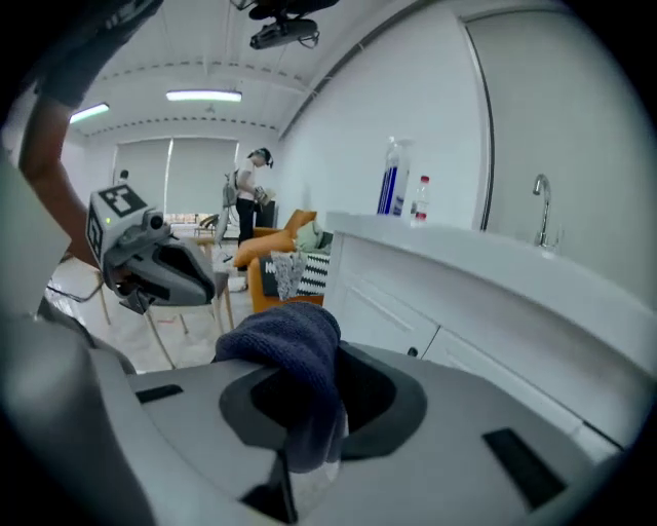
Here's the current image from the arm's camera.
The small bottle at (419,200) sits deeper in the scene than the blue spray bottle at (390,185), by 0.178 metres.
Pixel (396,225) sits deeper in the scene than pixel (470,247), by 0.091 metres.
Pixel (247,295) sits deeper in the scene than pixel (441,158), by 0.898 metres.
Pixel (236,308) sits deeper in the scene than pixel (447,215), by 0.647 metres.
The z-distance from the camera to pixel (463,335) is 0.177 metres.
The estimated distance from the blue spray bottle at (390,185) to the small bottle at (419,200) is 0.267 metres.
